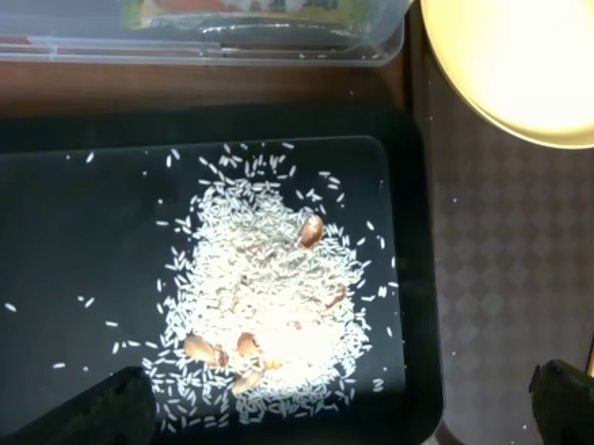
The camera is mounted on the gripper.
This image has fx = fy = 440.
Looking at the gripper, is the yellow plate at x=563, y=59 off to its left or its right? Answer: right
Along the gripper's axis, how far is the yellow plate at x=563, y=59 ahead of the jaws? Answer: ~23.8 centimetres
